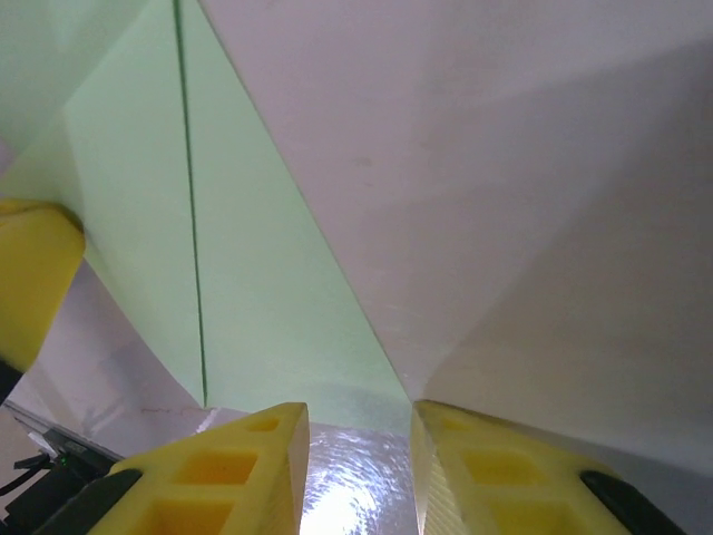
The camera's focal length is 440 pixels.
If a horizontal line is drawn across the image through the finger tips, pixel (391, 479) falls below it.
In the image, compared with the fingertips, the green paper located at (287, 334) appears higher.
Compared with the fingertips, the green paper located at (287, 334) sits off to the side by 0.017 meters left.
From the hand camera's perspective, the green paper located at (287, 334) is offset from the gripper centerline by 0.011 meters up.
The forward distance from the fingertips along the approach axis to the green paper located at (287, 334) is 0.017 meters.
